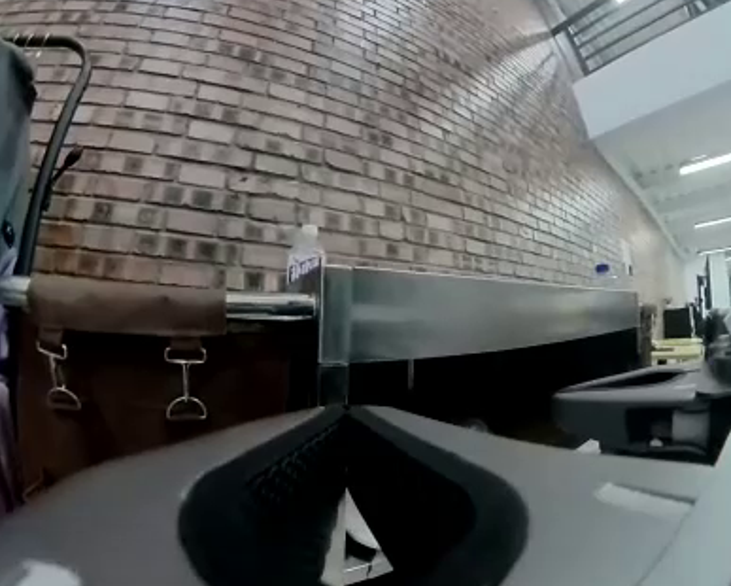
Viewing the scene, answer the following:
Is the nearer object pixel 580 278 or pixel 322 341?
pixel 322 341

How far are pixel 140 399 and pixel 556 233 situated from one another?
1.708 m

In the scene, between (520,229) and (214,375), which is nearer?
(214,375)

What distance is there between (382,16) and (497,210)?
958 mm

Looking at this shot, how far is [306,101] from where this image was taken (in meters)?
0.701

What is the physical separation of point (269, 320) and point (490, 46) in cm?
201.4

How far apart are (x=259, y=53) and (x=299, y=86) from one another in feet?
0.520

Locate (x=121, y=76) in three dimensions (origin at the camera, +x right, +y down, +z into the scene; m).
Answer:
(-0.607, -0.534, 0.451)

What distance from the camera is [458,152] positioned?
0.995 metres

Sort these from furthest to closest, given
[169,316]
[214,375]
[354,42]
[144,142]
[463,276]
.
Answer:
[354,42], [144,142], [463,276], [214,375], [169,316]

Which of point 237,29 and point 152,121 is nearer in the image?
point 152,121

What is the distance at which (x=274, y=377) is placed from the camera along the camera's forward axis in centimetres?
22.8

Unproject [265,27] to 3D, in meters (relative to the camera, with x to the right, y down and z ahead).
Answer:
(-0.302, -0.822, 0.639)

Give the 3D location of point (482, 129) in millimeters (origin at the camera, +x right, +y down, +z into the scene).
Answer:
(528, -713, 1101)

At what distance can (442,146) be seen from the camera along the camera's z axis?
95.6 centimetres

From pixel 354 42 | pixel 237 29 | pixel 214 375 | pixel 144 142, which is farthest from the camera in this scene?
pixel 354 42

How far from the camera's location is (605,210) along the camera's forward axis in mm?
1896

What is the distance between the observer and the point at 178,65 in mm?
523

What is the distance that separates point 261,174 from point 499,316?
611 millimetres

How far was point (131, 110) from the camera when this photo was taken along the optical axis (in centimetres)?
47.4

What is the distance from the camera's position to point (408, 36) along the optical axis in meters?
0.943

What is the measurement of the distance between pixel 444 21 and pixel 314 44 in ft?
3.019

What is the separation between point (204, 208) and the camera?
1.859ft
